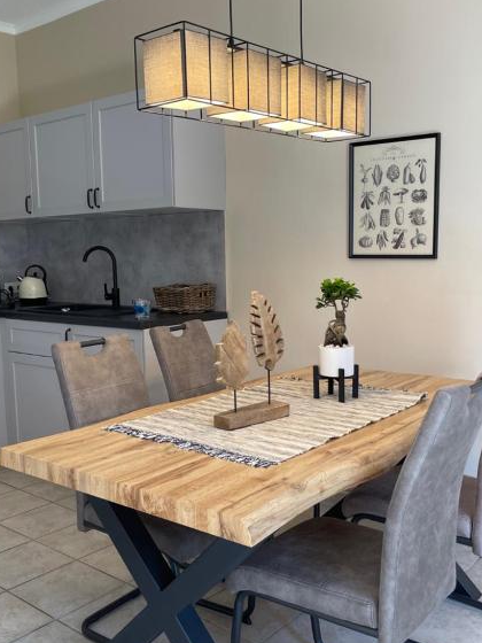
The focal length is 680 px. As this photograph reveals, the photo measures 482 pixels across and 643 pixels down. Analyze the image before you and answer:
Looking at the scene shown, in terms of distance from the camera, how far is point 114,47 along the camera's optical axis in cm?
408

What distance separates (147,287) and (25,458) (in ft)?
8.06

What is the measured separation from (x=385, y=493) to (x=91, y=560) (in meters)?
1.29

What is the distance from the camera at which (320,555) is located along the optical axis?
1.76 metres

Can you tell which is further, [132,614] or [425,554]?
[132,614]

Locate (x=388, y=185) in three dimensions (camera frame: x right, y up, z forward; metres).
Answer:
(0.66, 0.61, 3.05)

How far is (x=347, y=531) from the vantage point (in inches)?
76.6

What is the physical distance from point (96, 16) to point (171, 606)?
3.64 meters

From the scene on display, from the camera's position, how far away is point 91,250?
13.4 ft

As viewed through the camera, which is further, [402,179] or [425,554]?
[402,179]

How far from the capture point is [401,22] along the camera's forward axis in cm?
297

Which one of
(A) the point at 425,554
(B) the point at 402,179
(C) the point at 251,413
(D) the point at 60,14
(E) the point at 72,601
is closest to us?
(A) the point at 425,554

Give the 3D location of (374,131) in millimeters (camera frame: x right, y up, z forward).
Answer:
(603, 857, 3081)

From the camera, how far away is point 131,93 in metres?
3.56

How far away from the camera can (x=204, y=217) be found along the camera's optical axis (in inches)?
148

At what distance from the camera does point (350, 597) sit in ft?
5.10

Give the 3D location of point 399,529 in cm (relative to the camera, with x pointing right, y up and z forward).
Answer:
(34, -45, 147)

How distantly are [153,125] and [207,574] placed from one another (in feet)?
8.11

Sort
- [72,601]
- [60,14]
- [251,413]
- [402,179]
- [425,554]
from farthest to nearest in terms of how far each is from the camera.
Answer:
[60,14]
[402,179]
[72,601]
[251,413]
[425,554]

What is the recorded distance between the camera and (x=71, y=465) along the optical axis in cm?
167

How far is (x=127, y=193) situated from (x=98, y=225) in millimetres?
807

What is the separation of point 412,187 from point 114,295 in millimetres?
1981

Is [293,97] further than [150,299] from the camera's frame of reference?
No
